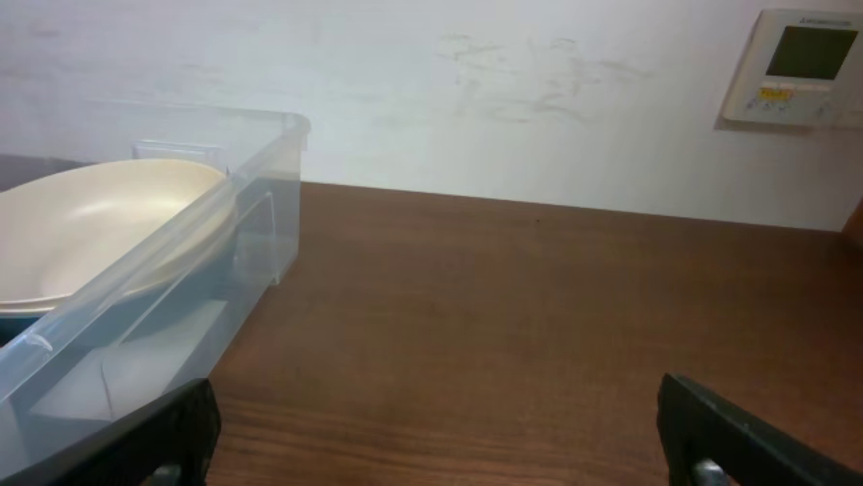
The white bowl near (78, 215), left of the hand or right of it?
left

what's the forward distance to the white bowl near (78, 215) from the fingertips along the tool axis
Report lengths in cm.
29.3

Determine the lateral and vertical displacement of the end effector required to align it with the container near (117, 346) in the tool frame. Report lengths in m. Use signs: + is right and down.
[-0.143, 0.056]

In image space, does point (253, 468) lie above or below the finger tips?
below

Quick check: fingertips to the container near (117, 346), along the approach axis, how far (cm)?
8.9

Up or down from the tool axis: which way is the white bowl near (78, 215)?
down

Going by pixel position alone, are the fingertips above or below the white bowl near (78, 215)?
below

